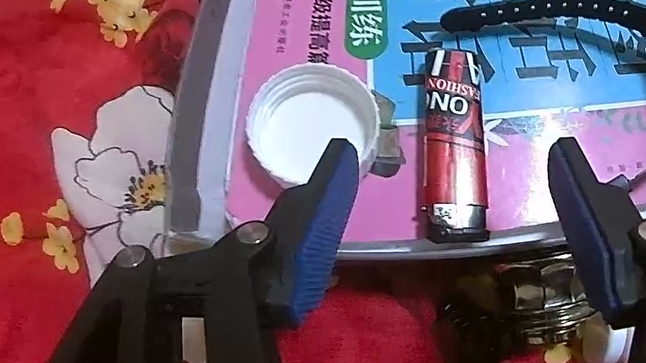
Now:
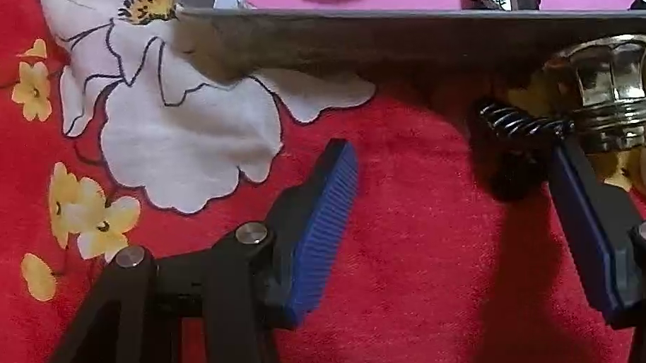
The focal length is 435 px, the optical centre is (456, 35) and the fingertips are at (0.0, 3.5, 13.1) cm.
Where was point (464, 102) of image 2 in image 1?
[419, 290]
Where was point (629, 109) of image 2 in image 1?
[562, 314]
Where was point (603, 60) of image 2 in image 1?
[533, 278]
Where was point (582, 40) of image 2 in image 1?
[516, 257]
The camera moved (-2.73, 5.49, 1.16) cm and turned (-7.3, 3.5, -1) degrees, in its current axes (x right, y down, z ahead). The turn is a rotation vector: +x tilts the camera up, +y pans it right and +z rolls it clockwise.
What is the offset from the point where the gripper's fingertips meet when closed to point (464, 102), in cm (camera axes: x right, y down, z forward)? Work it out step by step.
Match in image 1: (419, 290)
Lens distortion: too large to triangulate
Estimated depth ≈ 13.9 cm
Right of the camera = (x − centre x) × depth ÷ focal length = (464 − 456) × 13.9 ÷ 435 = 0.3 cm
Down from the camera = (y − centre y) × depth ÷ focal length = (102 − 35) × 13.9 ÷ 435 = 2.1 cm
Offset = (right, down, depth) − fingertips = (0.3, 2.1, 13.9) − (0.0, 3.5, 13.1) = (0.3, -1.4, 0.8) cm
If I closed now, would that point be between the fingertips? maybe
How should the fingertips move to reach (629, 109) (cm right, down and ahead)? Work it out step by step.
Match in image 1: (562, 314)
Lens distortion: too large to triangulate
Estimated depth ≈ 12.2 cm
Right of the camera ≈ 5.2 cm
Down from the camera ≈ 2.2 cm
Offset = (right, down, depth) − fingertips = (5.2, 2.2, 12.2) − (0.0, 3.5, 13.1) = (5.2, -1.3, -0.9) cm
If I closed now, would that point be between the fingertips? no
